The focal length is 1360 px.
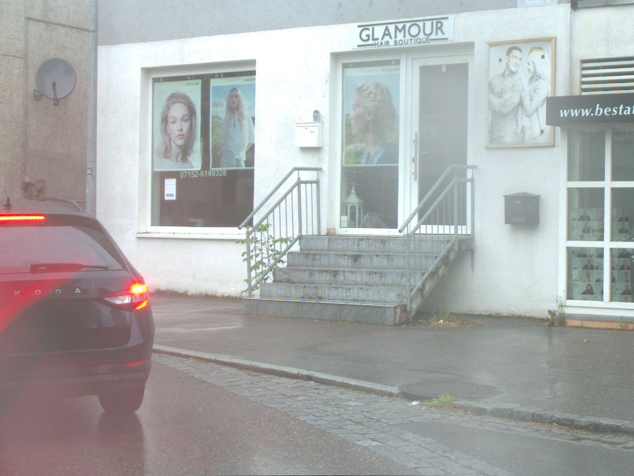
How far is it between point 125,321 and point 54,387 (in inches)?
23.1

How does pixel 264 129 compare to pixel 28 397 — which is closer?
pixel 28 397

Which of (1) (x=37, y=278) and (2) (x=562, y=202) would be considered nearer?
(1) (x=37, y=278)

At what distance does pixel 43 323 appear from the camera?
321 inches

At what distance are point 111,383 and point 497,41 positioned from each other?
30.5ft

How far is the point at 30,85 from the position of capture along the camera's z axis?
73.0 ft

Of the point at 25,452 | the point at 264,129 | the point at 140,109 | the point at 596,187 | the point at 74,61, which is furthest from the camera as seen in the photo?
the point at 74,61

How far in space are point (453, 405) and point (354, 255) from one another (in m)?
6.62

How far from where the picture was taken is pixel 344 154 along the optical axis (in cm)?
1772

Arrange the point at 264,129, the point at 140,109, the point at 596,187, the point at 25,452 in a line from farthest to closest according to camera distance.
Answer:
1. the point at 140,109
2. the point at 264,129
3. the point at 596,187
4. the point at 25,452

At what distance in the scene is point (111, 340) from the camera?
27.4ft

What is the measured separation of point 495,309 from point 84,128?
9.92 m

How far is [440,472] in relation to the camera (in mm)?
7781

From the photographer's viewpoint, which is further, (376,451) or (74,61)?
(74,61)

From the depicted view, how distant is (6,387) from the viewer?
318 inches

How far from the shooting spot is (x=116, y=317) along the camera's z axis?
8.46m

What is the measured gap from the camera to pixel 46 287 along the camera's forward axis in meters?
8.18

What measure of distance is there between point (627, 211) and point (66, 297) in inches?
351

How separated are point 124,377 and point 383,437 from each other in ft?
5.77

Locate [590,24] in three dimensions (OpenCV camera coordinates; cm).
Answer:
(315, -244, 1567)

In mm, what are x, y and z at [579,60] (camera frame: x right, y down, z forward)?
(3023, -2027, 15652)

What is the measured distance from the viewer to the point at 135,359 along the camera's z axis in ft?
27.6

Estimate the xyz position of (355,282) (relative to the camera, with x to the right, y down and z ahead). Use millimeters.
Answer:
(460, 522, 16125)
